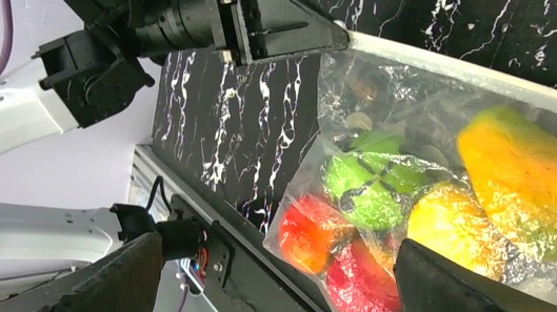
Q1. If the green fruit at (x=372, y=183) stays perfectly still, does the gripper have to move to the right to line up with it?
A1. yes

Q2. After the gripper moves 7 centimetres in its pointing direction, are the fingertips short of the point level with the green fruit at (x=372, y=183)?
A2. yes

